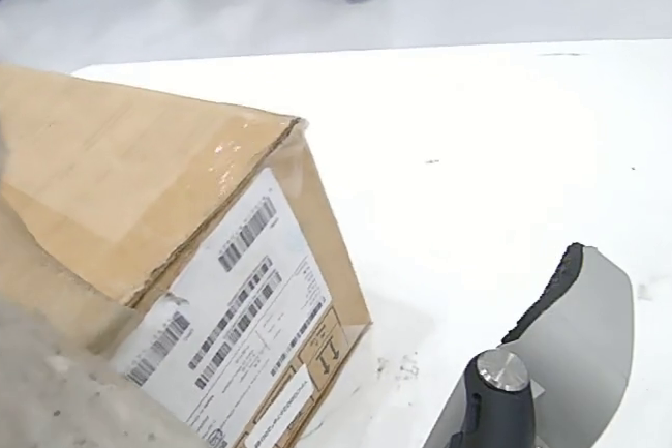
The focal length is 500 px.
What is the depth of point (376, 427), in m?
0.263
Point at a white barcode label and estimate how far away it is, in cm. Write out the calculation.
Position in the image: (264, 215)
Edges: (221, 266), (273, 202)
Size in the image = sqrt((273 - 221)**2 + (266 - 202)**2) = 82 px
Real size ~ 3.2 cm
Distance = focal length * real size / size in the image = 500 * 3.2 / 82 = 19.5 cm
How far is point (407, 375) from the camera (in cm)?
27.5
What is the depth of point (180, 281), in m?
0.174
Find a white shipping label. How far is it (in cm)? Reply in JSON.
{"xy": [296, 393], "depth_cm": 25.5}
